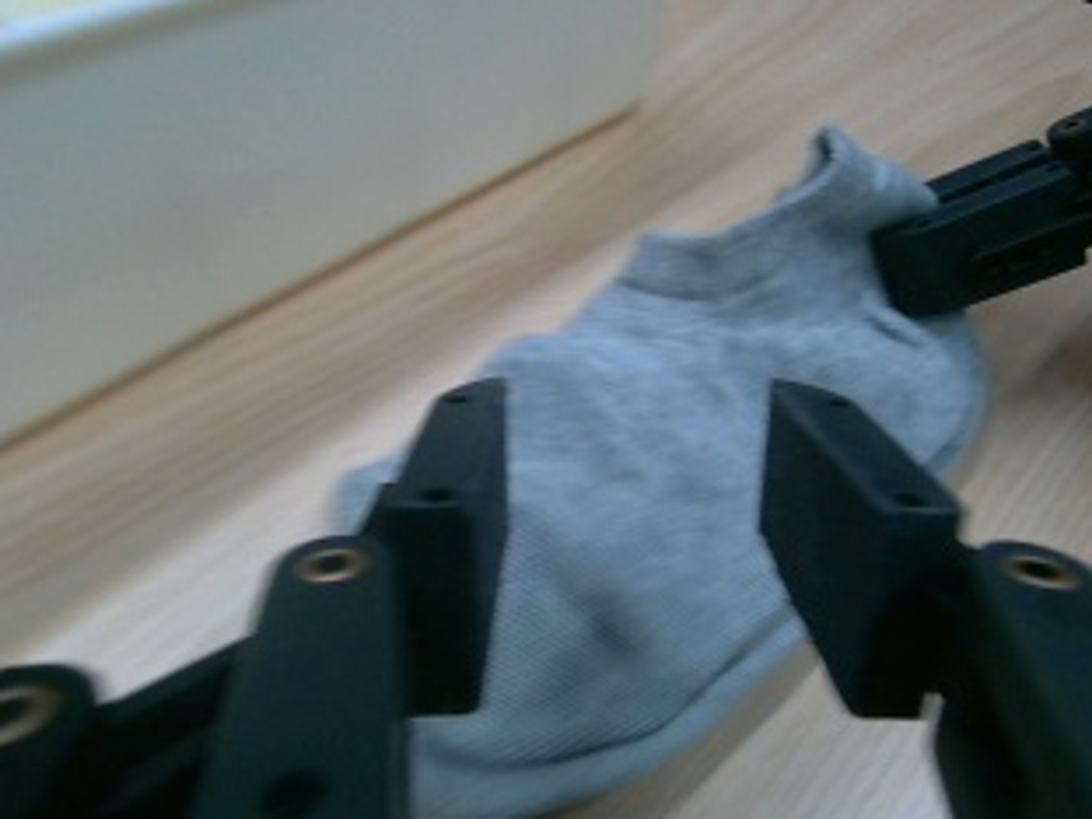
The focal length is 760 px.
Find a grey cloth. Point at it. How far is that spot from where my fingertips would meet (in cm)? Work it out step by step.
Where the fingertips would meet: pixel (632, 443), depth: about 11.2 cm
Grey cloth: pixel (649, 624), depth: about 12.2 cm
Forward = object depth - fingertip depth = 12.2 - 11.2 = 1.0 cm
Right of the fingertips: about 0.4 cm
Down from the fingertips: about 3.0 cm
Distance = sqrt(forward^2 + right^2 + down^2) = sqrt(1.0^2 + 0.4^2 + 3.0^2) = 3.2 cm
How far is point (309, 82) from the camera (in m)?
0.152
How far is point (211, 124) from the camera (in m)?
0.142
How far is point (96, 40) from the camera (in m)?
0.118
